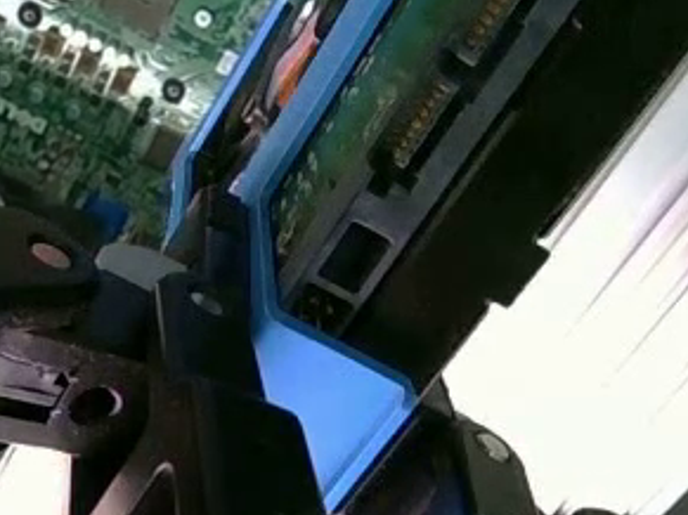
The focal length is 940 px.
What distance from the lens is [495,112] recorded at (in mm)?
129

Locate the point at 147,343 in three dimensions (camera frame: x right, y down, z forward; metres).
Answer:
(-0.024, 0.010, 0.111)

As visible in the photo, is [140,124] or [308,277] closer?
[308,277]

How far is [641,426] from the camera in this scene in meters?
0.573

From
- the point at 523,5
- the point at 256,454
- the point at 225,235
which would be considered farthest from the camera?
the point at 225,235

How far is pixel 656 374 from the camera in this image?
1.833 feet

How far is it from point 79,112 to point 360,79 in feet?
1.063

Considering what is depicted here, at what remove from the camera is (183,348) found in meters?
0.106

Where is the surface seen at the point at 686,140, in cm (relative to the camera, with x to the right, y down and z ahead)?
(17.2, -5.8, 50.4)

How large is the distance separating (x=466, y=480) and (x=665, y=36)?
0.061 metres

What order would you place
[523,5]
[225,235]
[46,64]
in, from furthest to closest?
1. [46,64]
2. [225,235]
3. [523,5]

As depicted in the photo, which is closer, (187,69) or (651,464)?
(187,69)

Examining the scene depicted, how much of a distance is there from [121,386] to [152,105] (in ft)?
1.192

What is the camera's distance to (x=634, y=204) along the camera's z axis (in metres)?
0.515

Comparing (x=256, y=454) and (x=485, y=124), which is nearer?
(x=256, y=454)

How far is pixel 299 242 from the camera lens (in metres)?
0.146

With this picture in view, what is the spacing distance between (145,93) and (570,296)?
0.838 ft

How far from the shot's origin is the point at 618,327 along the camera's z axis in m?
0.544

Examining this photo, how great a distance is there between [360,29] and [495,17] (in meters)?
0.034

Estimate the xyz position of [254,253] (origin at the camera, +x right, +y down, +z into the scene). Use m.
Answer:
(-0.014, 0.000, 0.146)

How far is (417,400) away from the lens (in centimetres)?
13.8

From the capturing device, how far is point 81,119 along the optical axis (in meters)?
0.455

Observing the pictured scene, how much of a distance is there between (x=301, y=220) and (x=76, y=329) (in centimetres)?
5.0
